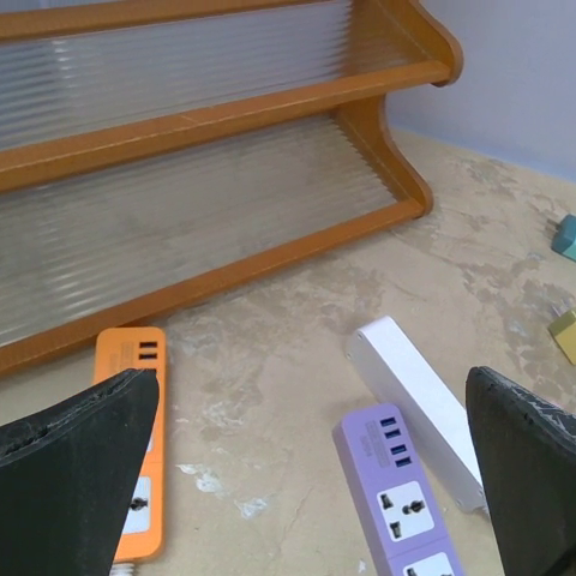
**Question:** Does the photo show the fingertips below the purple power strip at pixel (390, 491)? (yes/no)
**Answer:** No.

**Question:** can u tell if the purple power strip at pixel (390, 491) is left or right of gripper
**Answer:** Easy: right.

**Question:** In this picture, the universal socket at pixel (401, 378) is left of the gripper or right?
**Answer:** From what I can see, right.

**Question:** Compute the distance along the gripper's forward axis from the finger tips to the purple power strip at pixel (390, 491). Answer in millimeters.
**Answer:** About 61 millimeters.

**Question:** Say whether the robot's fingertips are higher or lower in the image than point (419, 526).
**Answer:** The robot's fingertips are higher in the image.

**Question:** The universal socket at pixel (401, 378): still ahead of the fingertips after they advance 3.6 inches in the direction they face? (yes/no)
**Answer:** Yes

